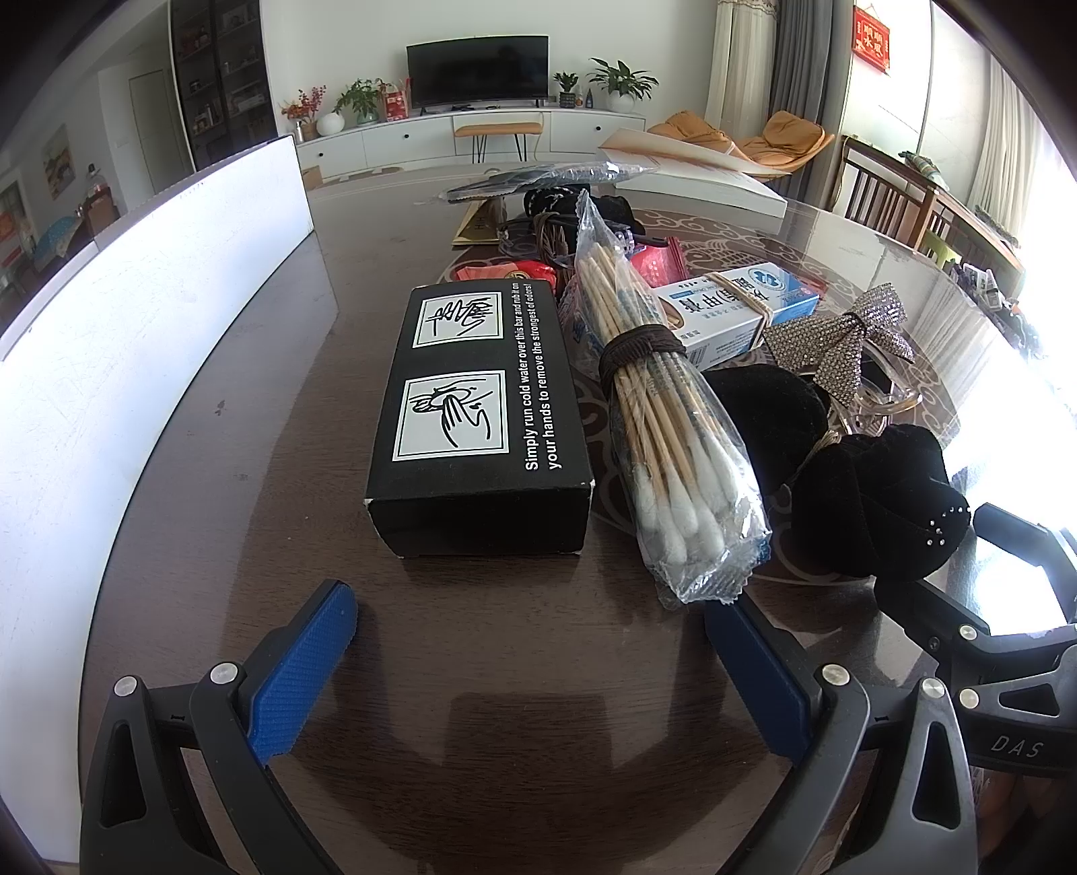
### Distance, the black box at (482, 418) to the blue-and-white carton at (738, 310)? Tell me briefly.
Around 13.1 centimetres.

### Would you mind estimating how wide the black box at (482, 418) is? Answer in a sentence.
I'd estimate 5.1 centimetres.

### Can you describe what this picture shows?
A gripper with blue pads faces a dark, glossy table holding a black box, a bag of cotton swabs, hair accessories and other small items, with a living room behind.

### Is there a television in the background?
Yes, a television stands on the white cabinet.

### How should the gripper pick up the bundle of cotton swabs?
Gently, around the banded middle.

